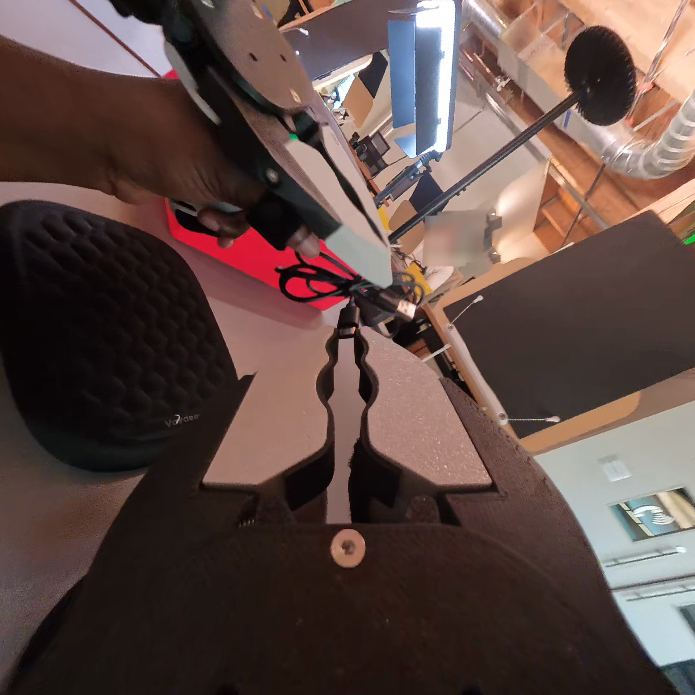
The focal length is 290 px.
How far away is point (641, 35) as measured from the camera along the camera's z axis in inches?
92.10

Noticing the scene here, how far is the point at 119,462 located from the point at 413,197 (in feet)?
7.280

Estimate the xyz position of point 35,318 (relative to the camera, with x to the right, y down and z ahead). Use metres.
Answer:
(-0.161, -0.015, 0.150)

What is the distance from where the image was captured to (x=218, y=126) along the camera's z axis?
11.9cm

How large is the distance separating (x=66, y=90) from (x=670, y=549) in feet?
18.527

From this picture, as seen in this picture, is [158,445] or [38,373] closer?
[38,373]

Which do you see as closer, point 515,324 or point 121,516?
point 121,516

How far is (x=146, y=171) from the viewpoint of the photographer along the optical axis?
0.452 feet

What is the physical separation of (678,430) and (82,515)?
17.445ft

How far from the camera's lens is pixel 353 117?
2465mm

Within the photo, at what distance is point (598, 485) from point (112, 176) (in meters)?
5.247

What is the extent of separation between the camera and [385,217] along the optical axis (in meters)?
2.252

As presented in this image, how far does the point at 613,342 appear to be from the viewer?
52.7 centimetres

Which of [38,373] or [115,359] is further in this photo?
[115,359]

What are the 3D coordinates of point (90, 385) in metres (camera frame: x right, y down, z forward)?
(-0.136, 0.020, 0.154)

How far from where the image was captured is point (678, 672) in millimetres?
1836

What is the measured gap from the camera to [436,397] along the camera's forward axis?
0.286 feet

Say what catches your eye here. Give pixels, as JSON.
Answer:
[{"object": "looped cable", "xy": [319, 282]}, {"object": "small black cable plug", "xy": [346, 319]}]
